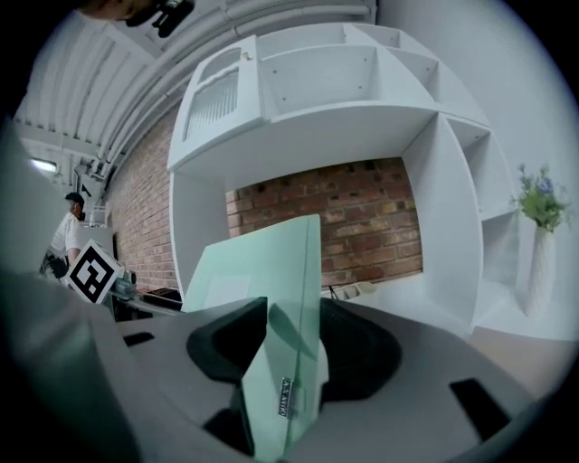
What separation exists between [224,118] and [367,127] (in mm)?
334

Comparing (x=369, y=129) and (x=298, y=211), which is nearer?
(x=369, y=129)

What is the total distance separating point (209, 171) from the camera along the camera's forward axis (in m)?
0.348

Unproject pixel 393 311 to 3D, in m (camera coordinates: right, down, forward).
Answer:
(0.313, 0.241, 0.331)

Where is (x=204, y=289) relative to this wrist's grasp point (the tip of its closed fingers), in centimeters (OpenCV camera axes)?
(-9.5, 1.2, 2.9)

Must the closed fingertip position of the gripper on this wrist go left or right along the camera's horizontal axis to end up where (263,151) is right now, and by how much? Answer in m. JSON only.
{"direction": "left", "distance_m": 0.068}

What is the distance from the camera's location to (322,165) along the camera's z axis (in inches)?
17.25

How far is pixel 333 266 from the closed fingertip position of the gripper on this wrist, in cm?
43.2

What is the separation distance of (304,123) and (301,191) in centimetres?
29.3

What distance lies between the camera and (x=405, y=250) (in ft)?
1.445

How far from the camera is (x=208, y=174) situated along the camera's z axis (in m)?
0.366

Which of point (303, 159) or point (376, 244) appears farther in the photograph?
point (376, 244)

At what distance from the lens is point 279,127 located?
0.246 meters

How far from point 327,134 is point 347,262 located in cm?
42.5

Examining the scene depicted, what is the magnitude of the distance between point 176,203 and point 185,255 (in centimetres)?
14.3

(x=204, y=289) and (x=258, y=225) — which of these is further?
(x=258, y=225)

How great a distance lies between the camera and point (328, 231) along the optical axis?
1.659ft

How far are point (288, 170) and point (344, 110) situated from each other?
10.32 inches

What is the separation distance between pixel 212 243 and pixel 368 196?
0.589 metres

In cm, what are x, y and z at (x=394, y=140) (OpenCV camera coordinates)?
(29.9, -27.2, 29.8)

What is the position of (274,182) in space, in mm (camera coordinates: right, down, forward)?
(-75, -216, 551)

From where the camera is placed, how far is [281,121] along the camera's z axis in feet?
0.754

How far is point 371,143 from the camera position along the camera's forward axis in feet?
1.046

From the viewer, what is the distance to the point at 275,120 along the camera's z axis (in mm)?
227

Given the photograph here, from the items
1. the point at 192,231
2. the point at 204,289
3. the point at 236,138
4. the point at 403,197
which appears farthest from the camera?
the point at 403,197

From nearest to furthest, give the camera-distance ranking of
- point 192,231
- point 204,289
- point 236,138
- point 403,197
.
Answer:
point 204,289
point 236,138
point 192,231
point 403,197

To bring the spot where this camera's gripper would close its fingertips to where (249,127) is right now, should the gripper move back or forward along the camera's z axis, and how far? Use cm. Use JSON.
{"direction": "forward", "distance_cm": 12.4}
